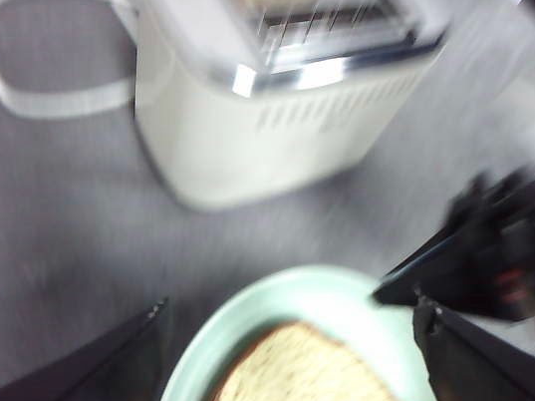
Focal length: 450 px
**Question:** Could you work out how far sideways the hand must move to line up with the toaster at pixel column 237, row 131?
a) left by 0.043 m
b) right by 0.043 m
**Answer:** a) left by 0.043 m

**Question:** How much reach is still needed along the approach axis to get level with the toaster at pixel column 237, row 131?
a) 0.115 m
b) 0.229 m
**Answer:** b) 0.229 m

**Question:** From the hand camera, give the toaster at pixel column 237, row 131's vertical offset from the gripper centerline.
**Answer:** up by 0.016 m

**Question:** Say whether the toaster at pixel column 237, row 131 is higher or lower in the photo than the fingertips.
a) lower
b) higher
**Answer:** b) higher

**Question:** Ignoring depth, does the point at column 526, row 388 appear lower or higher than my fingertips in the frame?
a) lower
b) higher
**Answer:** a) lower

